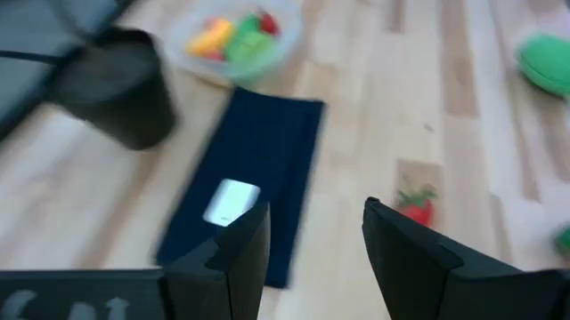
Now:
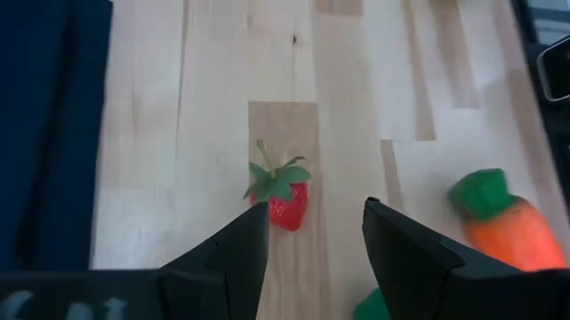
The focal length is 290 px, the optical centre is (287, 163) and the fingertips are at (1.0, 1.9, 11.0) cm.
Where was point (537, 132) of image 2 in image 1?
out of view
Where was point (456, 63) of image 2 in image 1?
[560, 150]
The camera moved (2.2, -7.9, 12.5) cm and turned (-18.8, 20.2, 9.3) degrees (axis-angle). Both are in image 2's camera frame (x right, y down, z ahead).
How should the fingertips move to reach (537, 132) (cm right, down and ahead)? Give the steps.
In image 1: out of view, so can't triangulate
Depth by eye ~ 22.4 cm
Right of the camera ~ 19.6 cm
Down from the camera ~ -2.4 cm
From the fingertips = (right, down, depth) - fingertips = (19.6, -2.4, 22.4) - (1.0, 1.9, 11.0) = (18.6, -4.3, 11.4) cm
Would closing now pinch that exact spot? no
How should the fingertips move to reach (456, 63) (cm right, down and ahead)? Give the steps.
In image 1: (560, 150)
Lens distortion: small
With the camera's turn undone = (560, 150) rotated by (18.8, -20.2, -9.3) degrees = (413, 32)
Parallax in x = 413 - 456 = -43 px
Pixels from centre = 413 - 287 = 126 px
Depth = (focal length * move right - pixels from centre * move ahead) / parallax = (290 * 2.2 - 126 * 12.5) / (-43) = (638 - 1575) / (-43) = -937 / (-43) = 21.8 cm
Right of the camera ~ 12.8 cm
Down from the camera ~ -7.7 cm
From the fingertips = (right, down, depth) - fingertips = (12.8, -7.7, 21.8) - (1.0, 1.9, 11.0) = (11.8, -9.6, 10.8) cm
Would closing now pinch that exact spot? no
